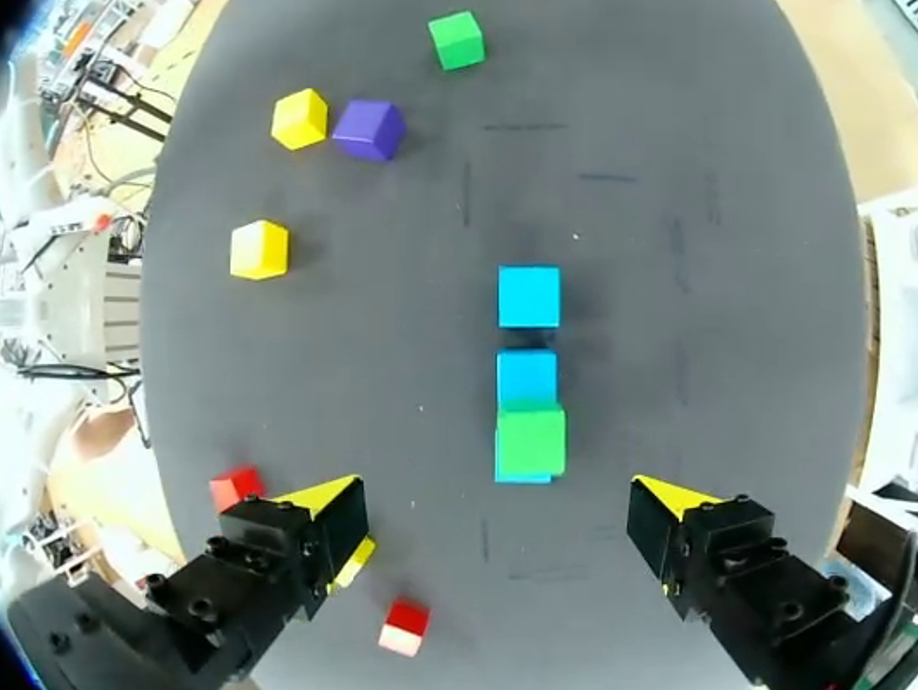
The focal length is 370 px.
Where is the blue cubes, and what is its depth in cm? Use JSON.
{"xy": [532, 293], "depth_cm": 18.1}
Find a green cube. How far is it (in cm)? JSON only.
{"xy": [532, 439], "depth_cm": 15.5}
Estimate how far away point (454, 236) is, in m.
0.21
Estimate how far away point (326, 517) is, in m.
0.07
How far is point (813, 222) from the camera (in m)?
0.20
